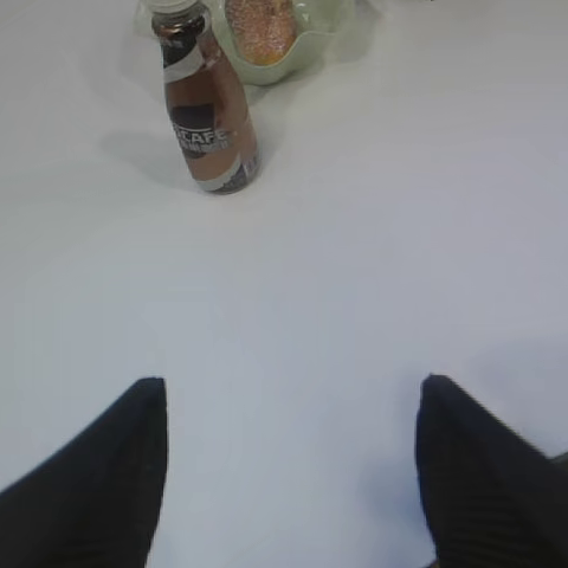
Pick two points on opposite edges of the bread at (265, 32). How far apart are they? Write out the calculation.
Actual span ≈ 5.5 cm
Edge pixels: (233, 32), (296, 32)
Span in pixels = 296 − 233 = 63 px
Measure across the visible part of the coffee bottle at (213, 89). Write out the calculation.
Actual span ≈ 5.3 cm
Edge pixels: (167, 102), (240, 83)
Span in pixels = √((240 − 167)² + (102 − 83)²) = 75 px
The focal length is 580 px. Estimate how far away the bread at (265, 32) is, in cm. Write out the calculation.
Distance = focal length × actual span ÷ span in pixels = 580 × 5.5 ÷ 63 = 50.6 cm
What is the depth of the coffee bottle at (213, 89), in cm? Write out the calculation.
Distance = focal length × actual span ÷ span in pixels = 580 × 5.3 ÷ 75 = 41.0 cm
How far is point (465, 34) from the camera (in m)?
0.540
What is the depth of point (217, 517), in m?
0.322
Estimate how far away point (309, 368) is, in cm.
36.5
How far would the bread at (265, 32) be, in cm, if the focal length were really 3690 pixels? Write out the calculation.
Distance = focal length × actual span ÷ span in pixels = 3690 × 5.5 ÷ 63 = 322.1 cm
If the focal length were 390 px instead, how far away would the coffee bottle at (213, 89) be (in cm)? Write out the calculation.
Distance = focal length × actual span ÷ span in pixels = 390 × 5.3 ÷ 75 = 27.6 cm
